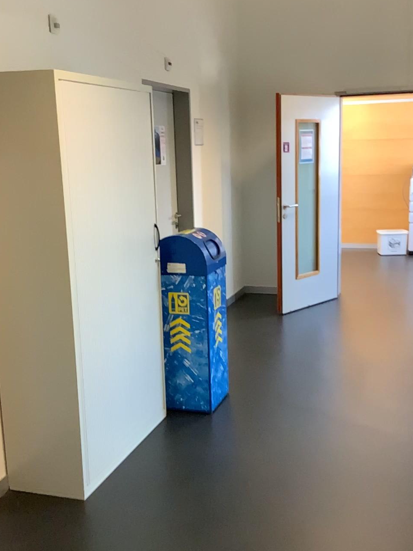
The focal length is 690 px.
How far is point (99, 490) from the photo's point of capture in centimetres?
323

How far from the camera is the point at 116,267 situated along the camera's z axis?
11.2 feet

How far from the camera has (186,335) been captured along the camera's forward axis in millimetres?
3971

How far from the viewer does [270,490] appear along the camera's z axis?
3.16 metres

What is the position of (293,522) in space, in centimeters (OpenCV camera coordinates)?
(37, 105, 287)

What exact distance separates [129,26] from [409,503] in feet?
11.1

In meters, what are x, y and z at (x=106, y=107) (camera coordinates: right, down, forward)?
(-0.47, -0.79, 3.23)

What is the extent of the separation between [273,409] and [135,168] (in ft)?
5.48

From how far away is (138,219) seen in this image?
372 centimetres

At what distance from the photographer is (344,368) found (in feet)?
15.9

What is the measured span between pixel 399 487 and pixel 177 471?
1073mm

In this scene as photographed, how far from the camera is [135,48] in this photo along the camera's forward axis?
4.68 metres

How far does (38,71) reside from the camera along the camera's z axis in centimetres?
293

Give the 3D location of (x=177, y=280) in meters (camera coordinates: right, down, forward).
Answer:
(-0.17, 0.03, 3.96)

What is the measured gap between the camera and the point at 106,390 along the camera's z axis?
3.34 meters
